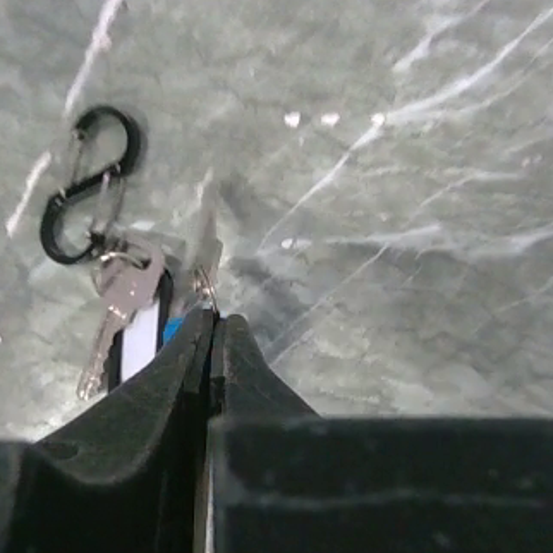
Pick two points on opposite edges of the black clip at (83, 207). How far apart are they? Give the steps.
Actual size ≈ 5.0 cm
Edge pixels: (64, 263), (118, 109)
Size in pixels = sqrt((118 - 64)^2 + (263 - 109)^2) = 163 px
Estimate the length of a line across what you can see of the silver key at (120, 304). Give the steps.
Actual size ≈ 5.3 cm
Edge pixels: (90, 397), (142, 239)
Size in pixels = sqrt((142 - 90)^2 + (397 - 239)^2) = 166 px
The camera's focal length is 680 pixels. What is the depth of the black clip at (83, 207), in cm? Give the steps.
Distance from the camera = focal length * actual size / size in pixels = 680 * 5.0 / 163 = 20.9 cm
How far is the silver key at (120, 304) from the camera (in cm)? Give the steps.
Distance from the camera = focal length * actual size / size in pixels = 680 * 5.3 / 166 = 21.7 cm
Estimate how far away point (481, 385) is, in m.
0.178
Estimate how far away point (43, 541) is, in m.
0.035
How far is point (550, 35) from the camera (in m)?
0.174
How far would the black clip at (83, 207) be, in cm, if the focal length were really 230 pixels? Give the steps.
Distance from the camera = focal length * actual size / size in pixels = 230 * 5.0 / 163 = 7.1 cm
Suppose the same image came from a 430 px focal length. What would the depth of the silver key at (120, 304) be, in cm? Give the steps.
Distance from the camera = focal length * actual size / size in pixels = 430 * 5.3 / 166 = 13.7 cm
